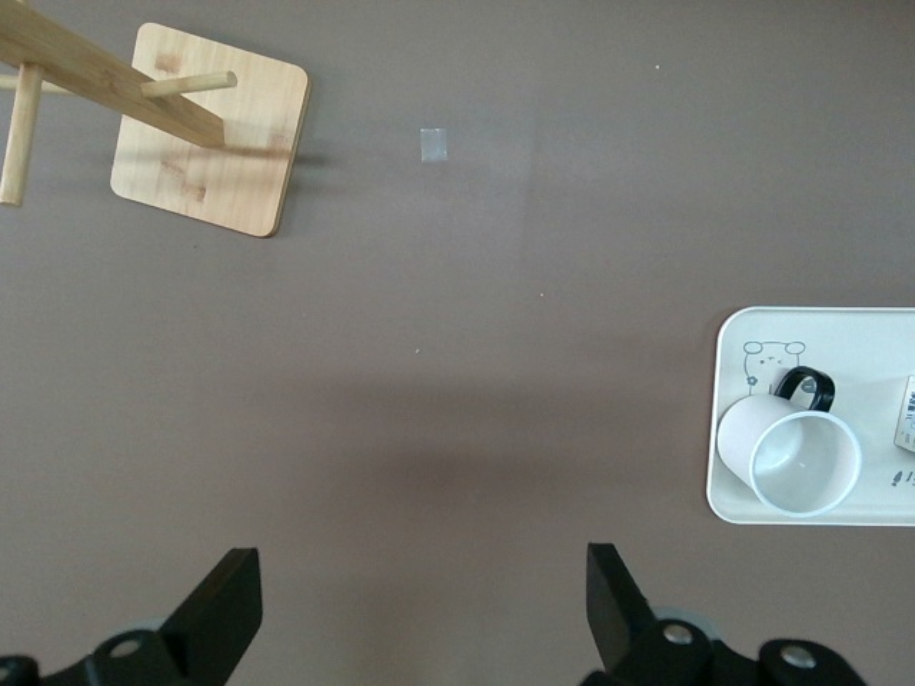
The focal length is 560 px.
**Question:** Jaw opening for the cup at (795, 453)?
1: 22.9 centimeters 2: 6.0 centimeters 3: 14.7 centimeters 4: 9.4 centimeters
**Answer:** 4

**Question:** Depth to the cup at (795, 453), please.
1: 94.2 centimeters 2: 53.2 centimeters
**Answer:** 2

